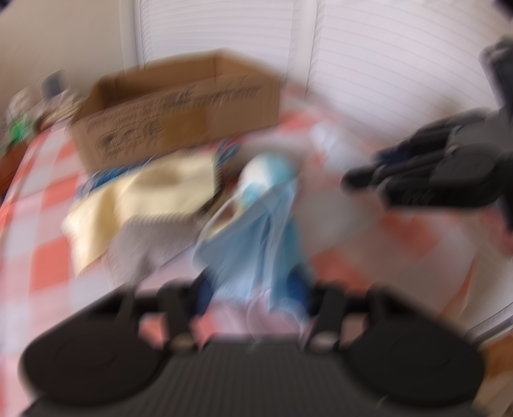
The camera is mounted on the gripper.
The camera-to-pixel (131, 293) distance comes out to 0.086m.
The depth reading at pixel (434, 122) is 0.310m.
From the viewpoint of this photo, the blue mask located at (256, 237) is 0.141m away.
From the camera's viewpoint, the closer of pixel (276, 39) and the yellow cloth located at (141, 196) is the yellow cloth located at (141, 196).
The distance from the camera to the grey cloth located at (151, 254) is 0.160m.
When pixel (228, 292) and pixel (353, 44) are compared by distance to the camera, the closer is pixel (228, 292).
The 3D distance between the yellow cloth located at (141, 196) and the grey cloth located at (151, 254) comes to 0.044m.
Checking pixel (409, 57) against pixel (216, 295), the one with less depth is pixel (216, 295).
